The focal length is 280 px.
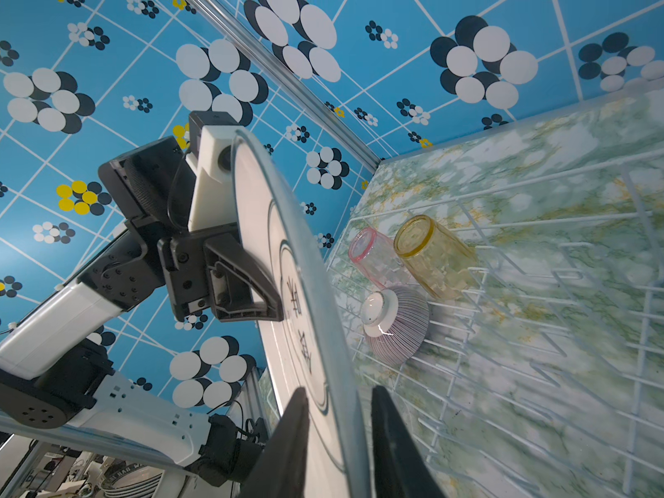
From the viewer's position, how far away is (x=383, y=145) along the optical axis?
0.84 m

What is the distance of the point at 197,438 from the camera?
487 millimetres

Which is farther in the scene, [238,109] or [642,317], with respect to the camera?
[238,109]

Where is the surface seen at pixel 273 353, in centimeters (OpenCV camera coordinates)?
(-4.8, 8.1, 23.5)

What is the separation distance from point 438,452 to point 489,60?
21.53 inches

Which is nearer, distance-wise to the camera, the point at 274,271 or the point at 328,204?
the point at 274,271

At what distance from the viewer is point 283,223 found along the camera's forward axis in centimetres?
8.3

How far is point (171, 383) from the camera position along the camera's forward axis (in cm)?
79.6

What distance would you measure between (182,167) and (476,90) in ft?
1.71

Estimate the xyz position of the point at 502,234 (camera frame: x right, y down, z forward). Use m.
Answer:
(0.245, -0.019, 0.392)

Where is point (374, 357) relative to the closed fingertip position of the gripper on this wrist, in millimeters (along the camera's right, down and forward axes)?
(73, 127, 385)

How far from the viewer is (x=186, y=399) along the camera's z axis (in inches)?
32.11

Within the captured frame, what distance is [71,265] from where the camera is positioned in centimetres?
68.0

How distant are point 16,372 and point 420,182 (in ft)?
2.31

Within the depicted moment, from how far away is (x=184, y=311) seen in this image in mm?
230

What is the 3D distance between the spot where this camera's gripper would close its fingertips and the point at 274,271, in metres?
0.10

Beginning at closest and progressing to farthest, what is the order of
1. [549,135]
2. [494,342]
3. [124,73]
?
[494,342] → [549,135] → [124,73]

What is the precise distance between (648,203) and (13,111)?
107.9 centimetres

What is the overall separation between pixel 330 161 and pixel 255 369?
0.65 meters

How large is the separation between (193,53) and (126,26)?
0.14m

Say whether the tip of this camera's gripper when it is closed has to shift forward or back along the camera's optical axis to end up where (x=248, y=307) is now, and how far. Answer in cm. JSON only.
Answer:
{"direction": "forward", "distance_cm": 11.5}

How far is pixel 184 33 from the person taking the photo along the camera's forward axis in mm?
699

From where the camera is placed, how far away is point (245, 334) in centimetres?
85.3

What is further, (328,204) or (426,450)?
(328,204)

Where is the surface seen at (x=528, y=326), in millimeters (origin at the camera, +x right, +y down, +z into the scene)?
(220, 82, 308)

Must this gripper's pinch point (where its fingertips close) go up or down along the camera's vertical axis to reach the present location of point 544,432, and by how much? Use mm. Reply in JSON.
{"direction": "down", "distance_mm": 111}

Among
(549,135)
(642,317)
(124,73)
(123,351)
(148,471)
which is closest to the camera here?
(642,317)
